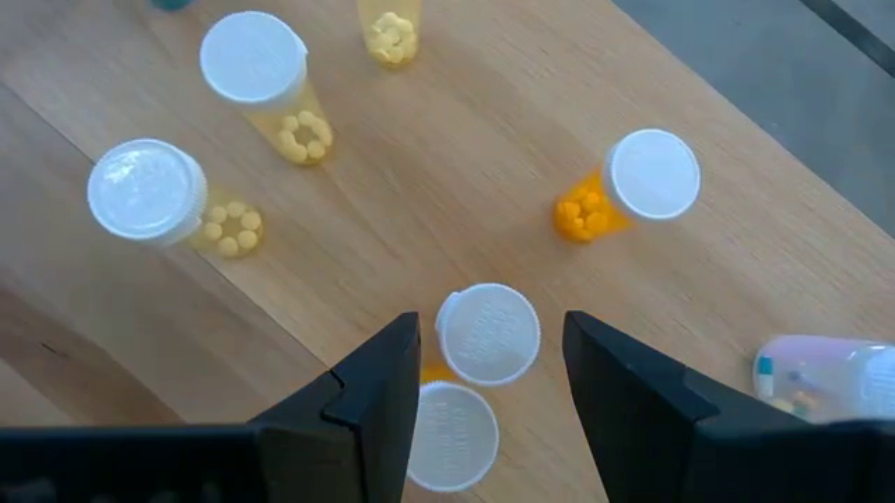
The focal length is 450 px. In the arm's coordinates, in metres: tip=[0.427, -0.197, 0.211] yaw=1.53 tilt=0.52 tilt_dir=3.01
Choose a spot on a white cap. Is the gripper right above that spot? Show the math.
White cap: at (487, 333)
Where the gripper would land: (497, 328)
Offset right in the image ≈ -0.002 m
Offset up in the image ≈ -0.002 m
Image right, in the arm's axes = (cos(yaw), sin(yaw)) = (cos(1.53), sin(1.53)) = (0.041, 0.999)
Image up, in the arm's axes = (-sin(yaw), cos(yaw)) = (-0.999, 0.041)
Move = offset right · image right + offset up · image up = -0.002 · (0.041, 0.999) + (-0.002) · (-0.999, 0.041) = (0.002, -0.002) m
Target = tip + move = (0.427, -0.197) + (0.002, -0.002) = (0.429, -0.199) m
Distance to move = √(0.002² + (-0.002)²) = 0.003 m
Lined up (within 0.02 m)? 0.003 < 0.02, so yes
